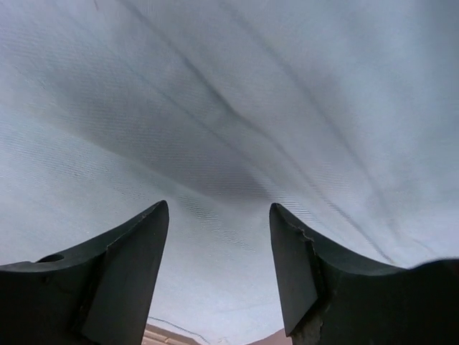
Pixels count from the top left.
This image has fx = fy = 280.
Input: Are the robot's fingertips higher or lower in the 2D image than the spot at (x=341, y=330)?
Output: higher
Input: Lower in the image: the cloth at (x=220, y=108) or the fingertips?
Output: the fingertips
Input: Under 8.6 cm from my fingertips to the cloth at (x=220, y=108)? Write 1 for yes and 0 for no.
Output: 1
